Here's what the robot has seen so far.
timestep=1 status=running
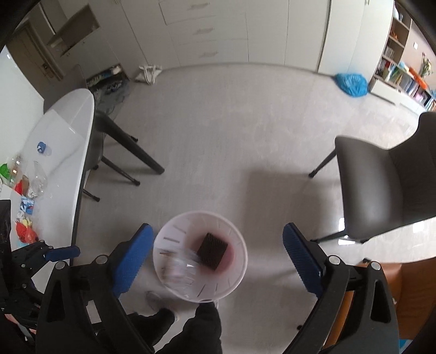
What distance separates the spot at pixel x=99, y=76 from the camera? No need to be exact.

Depth: 1.6 metres.

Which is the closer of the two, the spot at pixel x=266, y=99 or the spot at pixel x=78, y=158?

the spot at pixel x=78, y=158

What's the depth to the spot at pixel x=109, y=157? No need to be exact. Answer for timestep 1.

Estimated at 1.2 metres.

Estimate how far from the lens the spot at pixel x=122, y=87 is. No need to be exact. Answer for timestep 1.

About 1.7 metres from the camera.

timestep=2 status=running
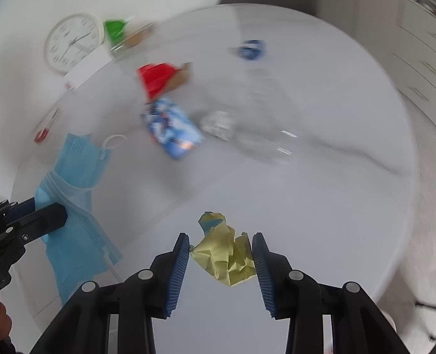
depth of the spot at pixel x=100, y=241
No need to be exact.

The camera is 0.1 metres from the spot at pixel x=100, y=241.

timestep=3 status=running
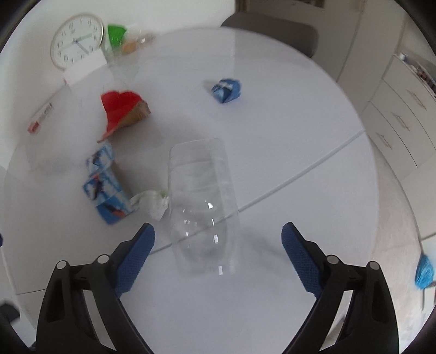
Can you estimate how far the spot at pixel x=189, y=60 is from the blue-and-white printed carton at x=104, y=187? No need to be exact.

That's roughly 0.4 metres.

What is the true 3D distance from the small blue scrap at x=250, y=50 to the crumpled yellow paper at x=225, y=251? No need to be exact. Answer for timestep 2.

The distance is about 0.3 metres.

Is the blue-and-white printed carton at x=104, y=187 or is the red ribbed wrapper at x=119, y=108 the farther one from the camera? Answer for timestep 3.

Looks like the red ribbed wrapper.

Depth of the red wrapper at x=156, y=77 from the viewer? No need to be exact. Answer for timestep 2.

Estimated at 0.3 metres.

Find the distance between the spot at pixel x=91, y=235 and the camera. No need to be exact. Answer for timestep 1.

1.0 metres.

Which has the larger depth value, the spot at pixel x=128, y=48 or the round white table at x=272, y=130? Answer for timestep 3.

The spot at pixel x=128, y=48 sits farther back.

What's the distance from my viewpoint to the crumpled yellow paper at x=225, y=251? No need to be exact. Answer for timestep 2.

The crumpled yellow paper at x=225, y=251 sits about 0.1 metres away.

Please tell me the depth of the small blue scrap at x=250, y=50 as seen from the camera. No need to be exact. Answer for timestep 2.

It's about 0.3 metres away.

